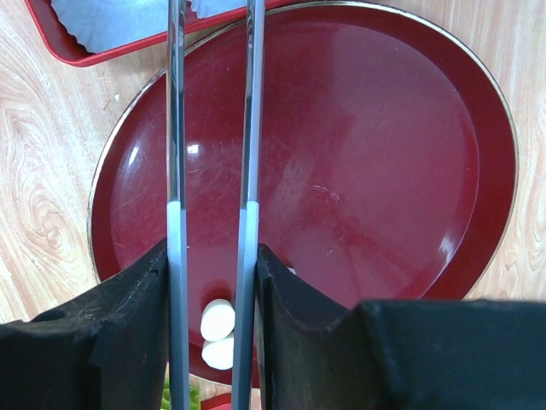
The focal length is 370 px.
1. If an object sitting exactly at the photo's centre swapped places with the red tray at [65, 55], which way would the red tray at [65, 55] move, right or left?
Right.
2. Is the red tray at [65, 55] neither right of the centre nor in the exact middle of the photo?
Yes.
